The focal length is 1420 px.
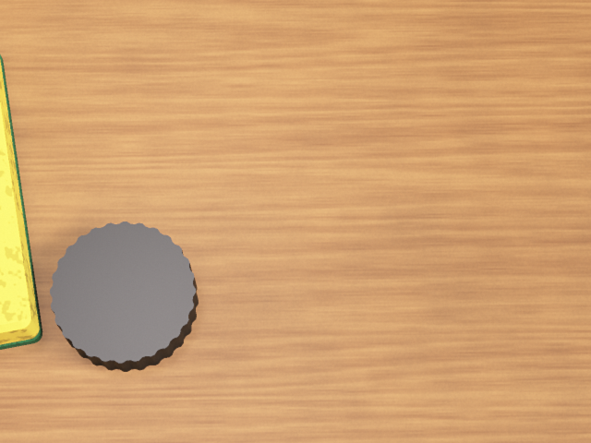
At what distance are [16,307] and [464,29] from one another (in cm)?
18.3

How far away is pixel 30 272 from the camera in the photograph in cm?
46.4

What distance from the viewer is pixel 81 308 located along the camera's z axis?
1.489 ft

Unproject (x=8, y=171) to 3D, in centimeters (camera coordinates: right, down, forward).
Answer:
(-9.3, -1.6, 45.9)

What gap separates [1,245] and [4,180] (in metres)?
0.02

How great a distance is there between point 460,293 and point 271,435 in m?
0.08

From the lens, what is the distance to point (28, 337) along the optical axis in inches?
17.93

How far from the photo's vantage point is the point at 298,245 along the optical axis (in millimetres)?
476

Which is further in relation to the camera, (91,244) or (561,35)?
(561,35)

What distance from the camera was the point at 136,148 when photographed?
48.6 cm

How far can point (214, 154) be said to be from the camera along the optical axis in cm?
48.5

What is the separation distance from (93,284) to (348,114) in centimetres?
10.6

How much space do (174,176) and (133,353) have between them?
67mm

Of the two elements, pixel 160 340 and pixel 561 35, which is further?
pixel 561 35

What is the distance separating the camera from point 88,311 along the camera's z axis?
17.86 inches

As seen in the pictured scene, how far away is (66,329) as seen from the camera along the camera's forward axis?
452mm

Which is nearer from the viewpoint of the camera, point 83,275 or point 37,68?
point 83,275

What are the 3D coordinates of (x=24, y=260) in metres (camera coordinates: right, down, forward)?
(-0.087, 0.013, 0.454)

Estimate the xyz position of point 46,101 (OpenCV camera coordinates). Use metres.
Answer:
(-0.086, -0.042, 0.491)

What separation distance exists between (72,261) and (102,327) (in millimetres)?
24

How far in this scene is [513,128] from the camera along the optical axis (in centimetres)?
48.8
